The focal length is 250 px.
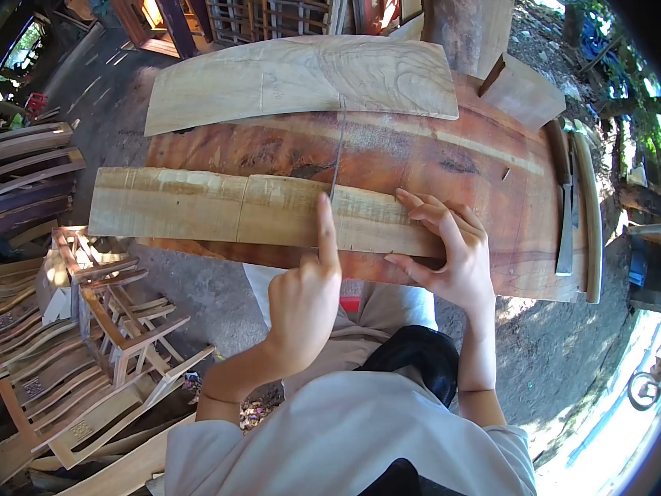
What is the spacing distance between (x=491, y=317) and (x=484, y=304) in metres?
0.04

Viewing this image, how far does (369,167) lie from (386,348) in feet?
0.99

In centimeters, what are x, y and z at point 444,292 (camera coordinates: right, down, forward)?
(12.3, 4.6, 25.0)

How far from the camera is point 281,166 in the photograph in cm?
30.3

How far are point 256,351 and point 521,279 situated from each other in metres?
0.35

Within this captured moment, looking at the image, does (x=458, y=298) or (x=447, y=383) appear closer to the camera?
(x=458, y=298)

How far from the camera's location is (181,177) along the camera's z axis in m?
0.29

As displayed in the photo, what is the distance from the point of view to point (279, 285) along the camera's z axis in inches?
8.74

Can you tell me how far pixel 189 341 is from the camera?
4.074ft

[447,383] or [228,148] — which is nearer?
[228,148]

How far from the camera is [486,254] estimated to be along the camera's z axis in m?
0.23

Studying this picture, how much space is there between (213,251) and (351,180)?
0.20 metres

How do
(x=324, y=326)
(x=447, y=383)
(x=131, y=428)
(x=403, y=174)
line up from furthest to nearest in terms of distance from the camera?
(x=131, y=428), (x=447, y=383), (x=403, y=174), (x=324, y=326)

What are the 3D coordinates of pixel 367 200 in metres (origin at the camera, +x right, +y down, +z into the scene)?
(0.041, -0.052, 0.273)

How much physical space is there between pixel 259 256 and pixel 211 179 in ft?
0.39

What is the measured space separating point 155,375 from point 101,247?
1.02m

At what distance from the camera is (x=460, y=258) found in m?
0.22

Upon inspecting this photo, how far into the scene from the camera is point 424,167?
291mm

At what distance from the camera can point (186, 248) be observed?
31.3 centimetres

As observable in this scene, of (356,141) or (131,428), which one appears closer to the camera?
(356,141)

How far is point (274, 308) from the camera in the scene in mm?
222

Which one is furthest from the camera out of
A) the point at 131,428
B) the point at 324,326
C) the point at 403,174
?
the point at 131,428

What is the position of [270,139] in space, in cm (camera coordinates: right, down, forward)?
(-7.6, -14.4, 30.4)
